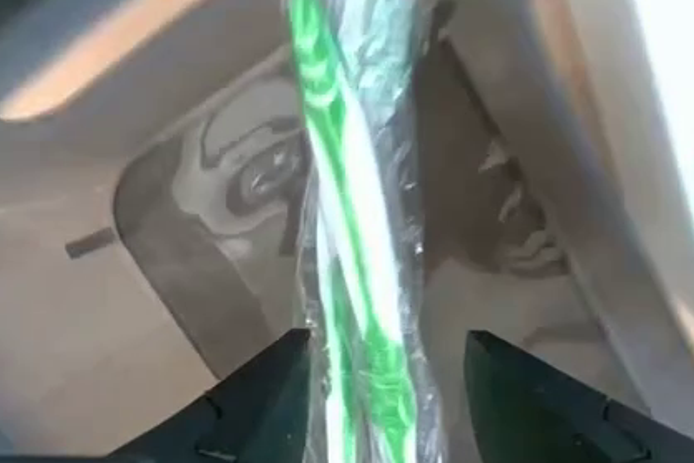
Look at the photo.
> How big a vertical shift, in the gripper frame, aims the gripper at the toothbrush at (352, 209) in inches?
1.0 in up
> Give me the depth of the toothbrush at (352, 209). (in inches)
~4.8 in
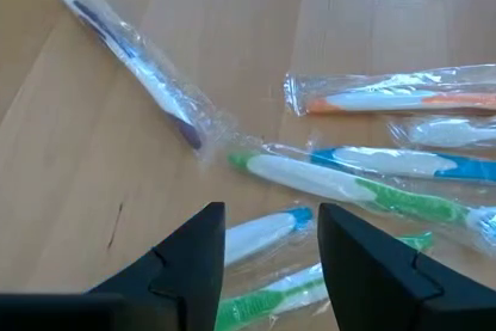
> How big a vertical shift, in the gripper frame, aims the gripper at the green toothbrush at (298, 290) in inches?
2.0 in down
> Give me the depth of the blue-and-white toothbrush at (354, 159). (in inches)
~7.5 in
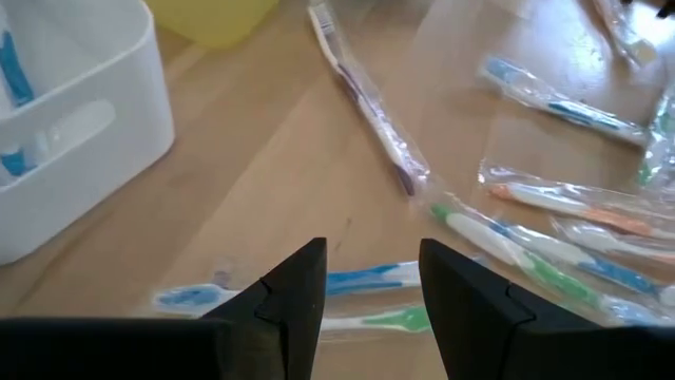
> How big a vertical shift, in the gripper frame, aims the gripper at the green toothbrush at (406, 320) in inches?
2.8 in down
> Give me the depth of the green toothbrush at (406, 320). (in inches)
~7.1 in
